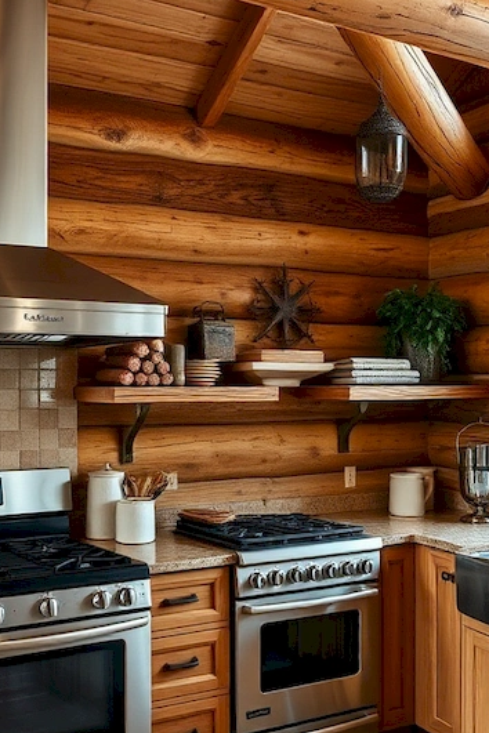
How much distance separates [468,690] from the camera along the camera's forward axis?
3.43m

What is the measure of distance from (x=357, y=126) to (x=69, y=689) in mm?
2963

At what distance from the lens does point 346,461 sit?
445 centimetres

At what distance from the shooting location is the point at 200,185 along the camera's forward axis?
13.3 ft

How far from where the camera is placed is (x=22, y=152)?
323 centimetres

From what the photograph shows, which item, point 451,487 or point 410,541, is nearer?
point 410,541

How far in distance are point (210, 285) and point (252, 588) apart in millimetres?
1403

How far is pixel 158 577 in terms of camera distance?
10.5 feet

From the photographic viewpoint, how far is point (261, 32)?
147 inches

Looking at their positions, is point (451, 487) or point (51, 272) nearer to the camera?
point (51, 272)

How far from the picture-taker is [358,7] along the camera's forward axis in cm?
237

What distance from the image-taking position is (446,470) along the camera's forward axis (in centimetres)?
455

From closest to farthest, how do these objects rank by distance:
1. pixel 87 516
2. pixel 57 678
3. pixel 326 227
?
1. pixel 57 678
2. pixel 87 516
3. pixel 326 227

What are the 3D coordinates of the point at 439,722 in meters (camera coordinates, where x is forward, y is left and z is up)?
(3.60, -0.78, -1.43)

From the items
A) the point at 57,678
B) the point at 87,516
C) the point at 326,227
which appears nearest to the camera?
the point at 57,678

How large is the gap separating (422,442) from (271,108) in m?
1.79

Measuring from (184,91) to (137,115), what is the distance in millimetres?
255

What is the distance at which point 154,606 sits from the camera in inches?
125

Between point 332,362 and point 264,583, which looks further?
point 332,362

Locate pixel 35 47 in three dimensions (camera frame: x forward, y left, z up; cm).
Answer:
(329, 73, 111)

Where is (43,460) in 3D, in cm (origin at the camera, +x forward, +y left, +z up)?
(364, 81, -38)

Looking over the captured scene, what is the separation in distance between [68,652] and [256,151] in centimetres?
237

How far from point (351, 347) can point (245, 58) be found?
142 centimetres
